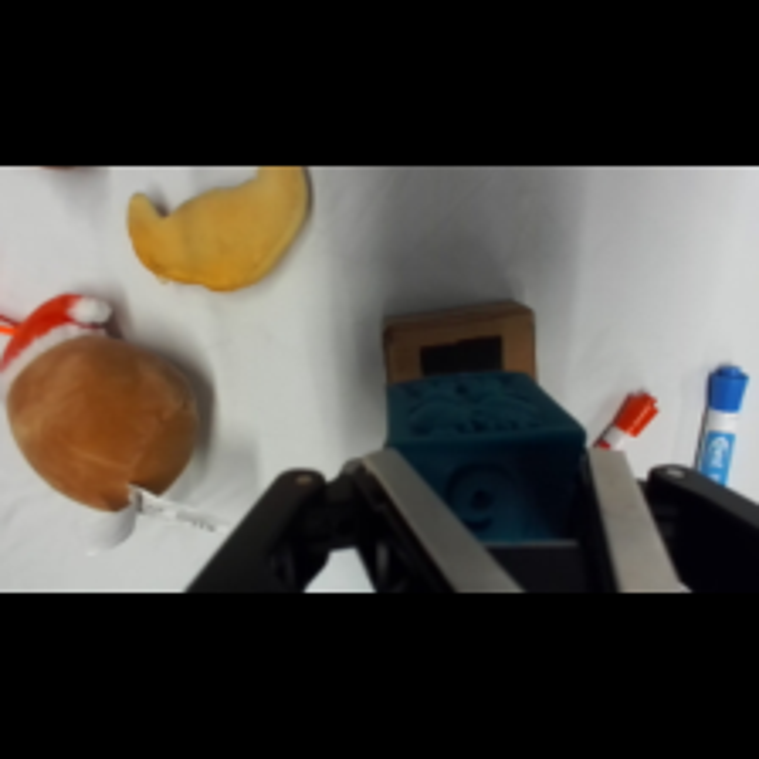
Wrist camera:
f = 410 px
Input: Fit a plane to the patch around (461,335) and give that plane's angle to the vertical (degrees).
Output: ~82°
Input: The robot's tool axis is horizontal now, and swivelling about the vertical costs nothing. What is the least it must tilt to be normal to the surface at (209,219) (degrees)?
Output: ~81°
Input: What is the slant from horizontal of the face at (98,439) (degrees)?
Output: ~19°
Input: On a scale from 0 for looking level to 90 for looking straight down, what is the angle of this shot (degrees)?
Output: ~73°
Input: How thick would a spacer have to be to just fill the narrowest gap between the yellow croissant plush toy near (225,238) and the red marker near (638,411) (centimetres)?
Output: ~24 centimeters
